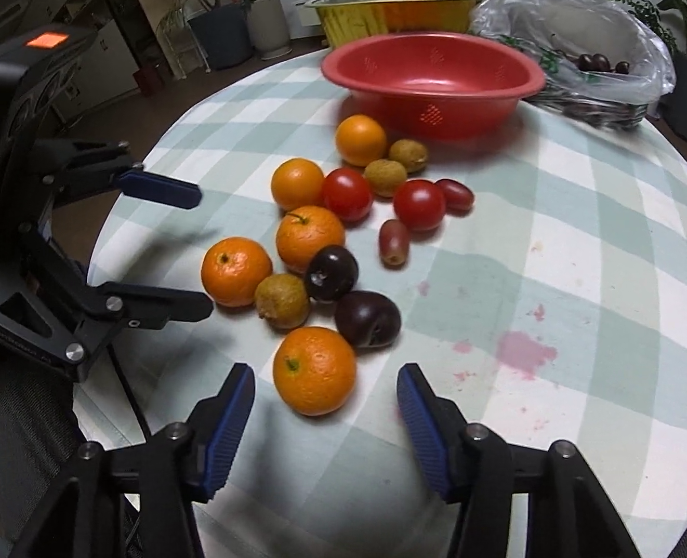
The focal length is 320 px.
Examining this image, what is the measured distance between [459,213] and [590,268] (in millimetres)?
93

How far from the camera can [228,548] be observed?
3.96 inches

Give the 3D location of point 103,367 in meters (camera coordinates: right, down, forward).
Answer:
(-0.162, 0.059, 0.165)

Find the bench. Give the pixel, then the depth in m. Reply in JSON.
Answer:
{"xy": [583, 267], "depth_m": 0.154}

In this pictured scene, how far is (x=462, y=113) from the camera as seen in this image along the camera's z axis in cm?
19.2

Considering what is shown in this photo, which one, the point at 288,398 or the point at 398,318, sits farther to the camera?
the point at 398,318

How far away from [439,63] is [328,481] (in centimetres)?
38.6

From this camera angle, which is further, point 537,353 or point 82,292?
point 537,353

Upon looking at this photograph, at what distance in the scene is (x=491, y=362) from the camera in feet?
0.447

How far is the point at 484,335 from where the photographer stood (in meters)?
0.145

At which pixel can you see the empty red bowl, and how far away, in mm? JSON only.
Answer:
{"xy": [432, 80], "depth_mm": 292}

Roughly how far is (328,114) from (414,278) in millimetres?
208

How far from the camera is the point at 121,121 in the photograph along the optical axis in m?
2.015

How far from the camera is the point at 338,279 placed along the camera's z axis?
0.475ft

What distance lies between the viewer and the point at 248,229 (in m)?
0.212

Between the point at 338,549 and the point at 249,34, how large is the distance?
2644mm

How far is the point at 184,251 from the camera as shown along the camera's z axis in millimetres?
212

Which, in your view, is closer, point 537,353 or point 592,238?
point 537,353

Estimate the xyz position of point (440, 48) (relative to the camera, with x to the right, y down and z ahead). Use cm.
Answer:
(11.2, -25.5, 27.3)
